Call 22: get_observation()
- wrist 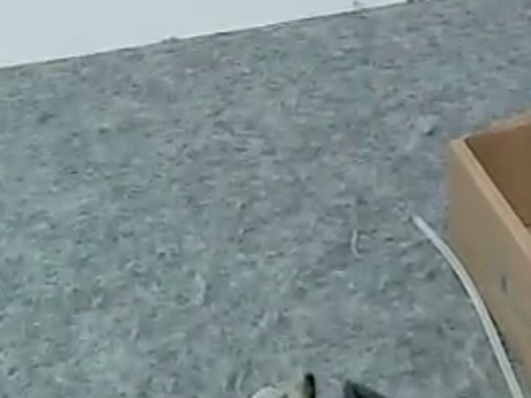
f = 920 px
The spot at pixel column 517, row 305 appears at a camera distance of 0.249 m.
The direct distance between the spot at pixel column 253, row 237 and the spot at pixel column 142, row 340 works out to 0.053 m.
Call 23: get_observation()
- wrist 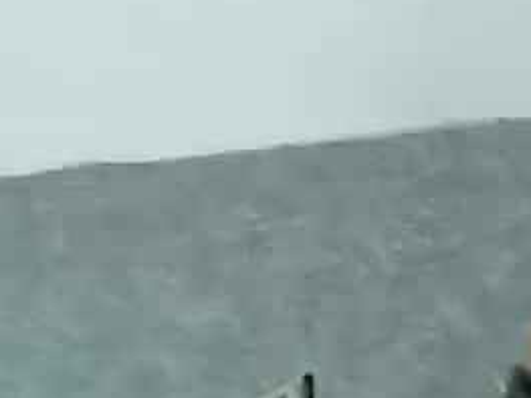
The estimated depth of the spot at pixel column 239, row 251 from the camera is 0.411 m.
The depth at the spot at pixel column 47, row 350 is 0.386 m.
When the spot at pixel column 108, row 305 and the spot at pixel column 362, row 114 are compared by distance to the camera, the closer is the spot at pixel column 108, row 305.
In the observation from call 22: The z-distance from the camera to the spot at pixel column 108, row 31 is 0.424 m.
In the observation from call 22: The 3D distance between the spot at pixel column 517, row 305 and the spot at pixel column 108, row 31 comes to 0.246 m.
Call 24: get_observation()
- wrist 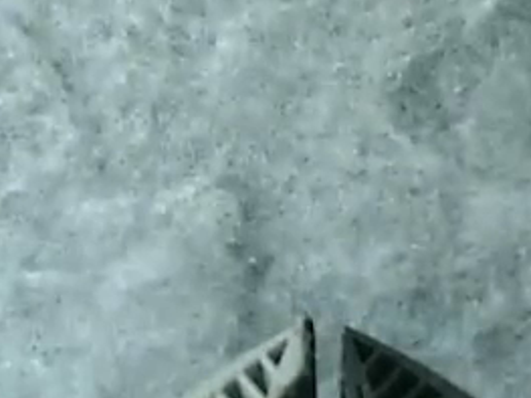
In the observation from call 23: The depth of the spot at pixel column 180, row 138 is 0.508 m.
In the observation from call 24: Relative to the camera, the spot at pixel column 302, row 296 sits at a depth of 0.166 m.
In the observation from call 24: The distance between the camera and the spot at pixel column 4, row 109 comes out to 0.179 m.
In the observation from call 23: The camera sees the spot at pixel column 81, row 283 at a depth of 0.407 m.
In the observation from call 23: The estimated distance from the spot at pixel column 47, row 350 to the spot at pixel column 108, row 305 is 0.030 m.
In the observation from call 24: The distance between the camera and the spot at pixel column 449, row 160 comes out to 0.167 m.
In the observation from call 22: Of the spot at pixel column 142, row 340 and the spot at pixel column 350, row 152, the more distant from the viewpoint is the spot at pixel column 350, row 152.
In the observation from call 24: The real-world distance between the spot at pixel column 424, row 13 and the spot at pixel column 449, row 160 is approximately 0.028 m.
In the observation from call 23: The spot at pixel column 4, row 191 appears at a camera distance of 0.444 m.
